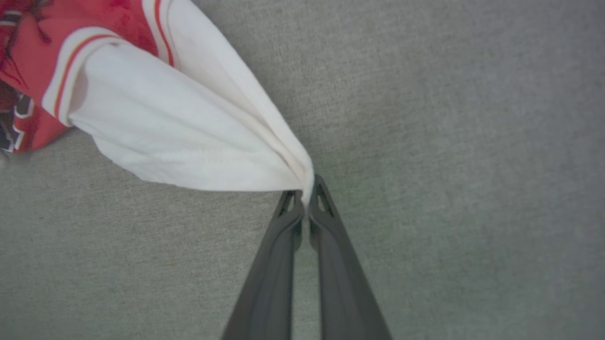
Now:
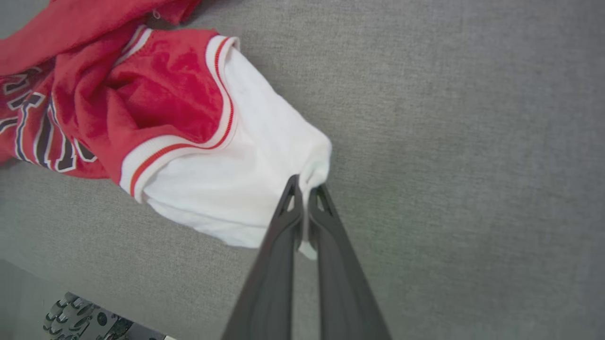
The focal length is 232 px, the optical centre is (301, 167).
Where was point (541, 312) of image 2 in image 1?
[370, 249]
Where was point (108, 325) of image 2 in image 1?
out of view
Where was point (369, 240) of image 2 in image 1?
[183, 234]
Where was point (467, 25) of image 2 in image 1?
out of view
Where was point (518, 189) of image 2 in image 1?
[296, 132]
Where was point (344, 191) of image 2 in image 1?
[145, 194]
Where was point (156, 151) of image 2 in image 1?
moved
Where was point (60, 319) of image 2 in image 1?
out of view
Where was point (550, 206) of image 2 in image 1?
[333, 137]
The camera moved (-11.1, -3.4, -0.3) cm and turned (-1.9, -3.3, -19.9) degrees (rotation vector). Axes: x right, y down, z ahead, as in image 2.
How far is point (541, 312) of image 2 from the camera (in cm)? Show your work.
Match in image 1: (370, 249)
Lens distortion: too large to triangulate
Depth ≈ 12.2 cm
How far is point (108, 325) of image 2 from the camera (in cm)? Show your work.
Match in image 1: out of view, so can't triangulate
Depth ≈ 39.8 cm
